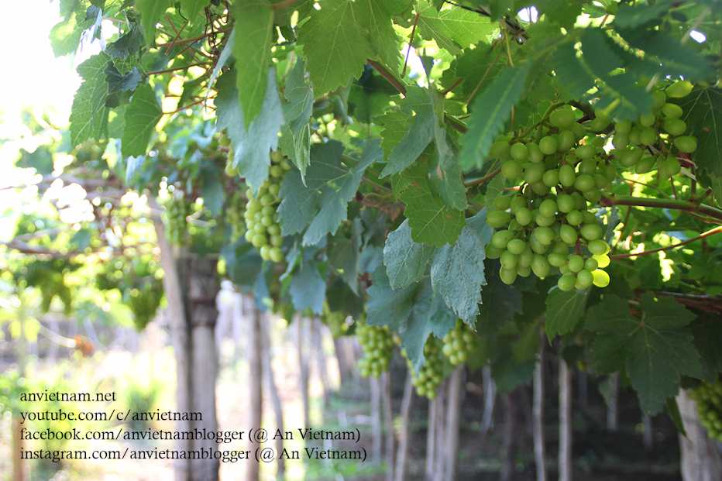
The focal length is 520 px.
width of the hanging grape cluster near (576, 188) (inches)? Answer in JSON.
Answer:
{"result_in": 5.7}
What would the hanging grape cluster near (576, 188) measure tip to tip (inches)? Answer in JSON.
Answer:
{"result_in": 9.5}
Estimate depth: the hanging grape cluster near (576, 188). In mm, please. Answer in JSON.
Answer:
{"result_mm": 476}
